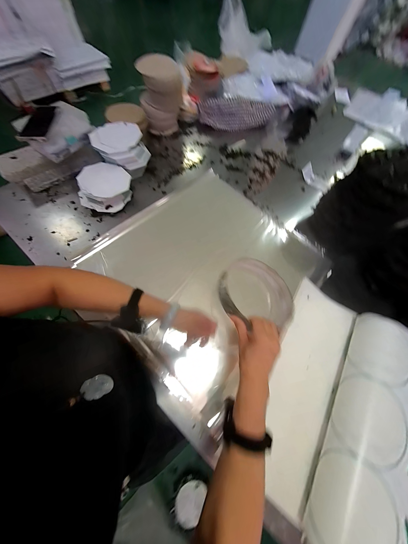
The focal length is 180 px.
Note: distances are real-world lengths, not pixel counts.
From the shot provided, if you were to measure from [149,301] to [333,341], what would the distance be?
1.689 feet

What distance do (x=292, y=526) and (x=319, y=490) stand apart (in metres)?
0.095

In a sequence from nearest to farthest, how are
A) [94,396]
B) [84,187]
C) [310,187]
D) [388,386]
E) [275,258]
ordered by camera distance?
[94,396], [388,386], [84,187], [310,187], [275,258]

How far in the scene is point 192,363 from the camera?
1.550ft

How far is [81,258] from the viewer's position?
0.495 meters

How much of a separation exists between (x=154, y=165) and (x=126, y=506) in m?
1.460

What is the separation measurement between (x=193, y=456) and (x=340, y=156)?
1.610 m

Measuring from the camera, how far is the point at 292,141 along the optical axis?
870mm

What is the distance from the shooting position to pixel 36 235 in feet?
1.853

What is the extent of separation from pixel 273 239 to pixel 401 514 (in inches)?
24.93

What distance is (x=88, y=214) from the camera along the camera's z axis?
1.981 ft

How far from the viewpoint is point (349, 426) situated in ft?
1.257

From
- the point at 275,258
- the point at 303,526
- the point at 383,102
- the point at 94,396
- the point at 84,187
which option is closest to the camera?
the point at 94,396

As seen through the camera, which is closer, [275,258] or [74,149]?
[74,149]

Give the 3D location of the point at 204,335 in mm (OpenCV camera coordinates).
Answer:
(1, 149, 411)

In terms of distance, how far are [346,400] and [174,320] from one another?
17.40 inches

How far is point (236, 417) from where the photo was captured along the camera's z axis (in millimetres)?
283

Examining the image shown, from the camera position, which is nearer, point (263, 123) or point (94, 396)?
point (94, 396)

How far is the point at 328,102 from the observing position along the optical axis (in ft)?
3.304

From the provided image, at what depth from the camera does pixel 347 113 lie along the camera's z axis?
101.8 cm

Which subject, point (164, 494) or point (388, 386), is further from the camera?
point (164, 494)

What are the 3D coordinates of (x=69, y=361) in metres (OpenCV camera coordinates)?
(-0.311, 0.207, 0.407)

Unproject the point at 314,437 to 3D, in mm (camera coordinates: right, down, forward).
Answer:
(245, 367, 390)
